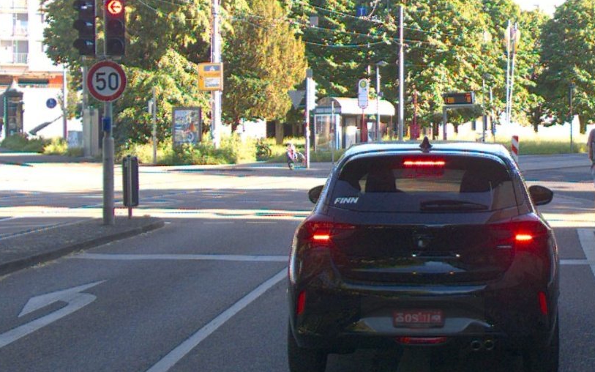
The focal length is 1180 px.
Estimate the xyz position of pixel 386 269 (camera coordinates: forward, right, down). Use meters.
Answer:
(6.94, 0.52, 0.47)

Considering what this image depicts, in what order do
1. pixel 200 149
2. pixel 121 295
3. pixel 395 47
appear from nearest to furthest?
pixel 121 295, pixel 200 149, pixel 395 47

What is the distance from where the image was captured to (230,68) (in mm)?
69136

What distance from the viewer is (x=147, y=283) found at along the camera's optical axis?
1223 cm

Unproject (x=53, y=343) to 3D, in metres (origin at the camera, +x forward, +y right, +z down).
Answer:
(8.86, -1.72, 1.06)

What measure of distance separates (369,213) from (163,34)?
178 feet

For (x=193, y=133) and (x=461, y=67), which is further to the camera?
(x=461, y=67)

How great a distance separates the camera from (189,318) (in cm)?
987

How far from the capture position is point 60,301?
1100cm

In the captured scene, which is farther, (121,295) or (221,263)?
(221,263)

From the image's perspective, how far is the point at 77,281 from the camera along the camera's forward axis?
41.1 ft

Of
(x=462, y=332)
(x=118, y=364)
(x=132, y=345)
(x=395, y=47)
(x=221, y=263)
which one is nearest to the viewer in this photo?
(x=462, y=332)

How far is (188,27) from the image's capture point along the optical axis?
60489mm

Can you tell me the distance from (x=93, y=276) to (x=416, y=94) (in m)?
63.8

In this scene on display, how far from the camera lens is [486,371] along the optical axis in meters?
7.23

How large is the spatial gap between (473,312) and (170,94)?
54.9 meters

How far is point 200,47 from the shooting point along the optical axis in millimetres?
66228

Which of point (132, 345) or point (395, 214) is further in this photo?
point (132, 345)

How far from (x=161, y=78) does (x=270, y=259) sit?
1859 inches

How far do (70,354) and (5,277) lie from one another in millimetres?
4537

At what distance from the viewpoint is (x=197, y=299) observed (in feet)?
36.7

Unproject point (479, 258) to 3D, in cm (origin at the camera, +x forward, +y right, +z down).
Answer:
(690, 107, 41)

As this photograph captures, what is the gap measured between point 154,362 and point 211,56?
58.3 m
